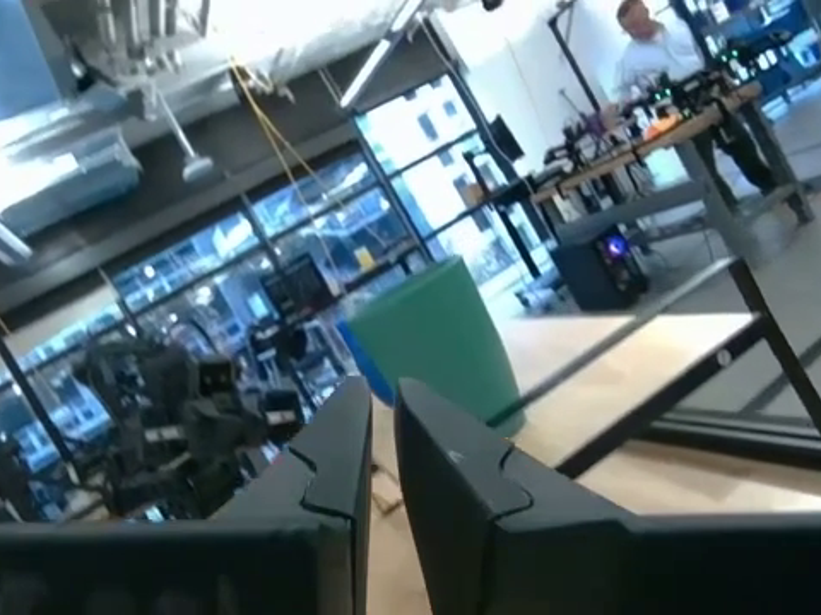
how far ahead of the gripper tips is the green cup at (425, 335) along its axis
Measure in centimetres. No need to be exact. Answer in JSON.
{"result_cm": 17}

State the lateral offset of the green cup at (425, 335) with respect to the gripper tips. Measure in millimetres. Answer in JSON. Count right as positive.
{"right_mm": 33}

